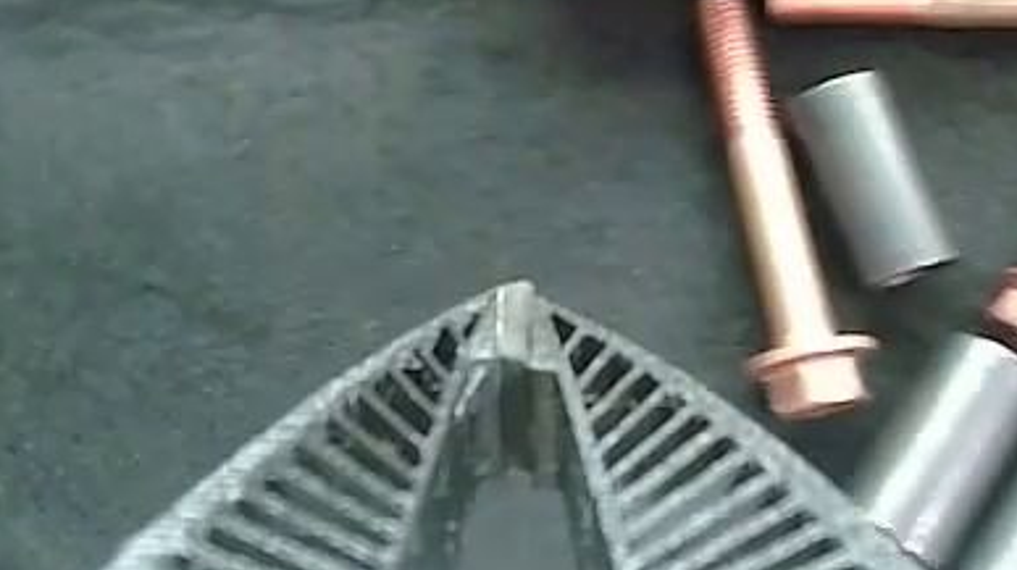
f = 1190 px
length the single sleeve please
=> 3.6 centimeters
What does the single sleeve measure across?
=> 1.7 centimeters
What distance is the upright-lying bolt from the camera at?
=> 20.0 centimeters
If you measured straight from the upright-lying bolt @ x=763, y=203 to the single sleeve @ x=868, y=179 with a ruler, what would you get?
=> 1.8 centimeters
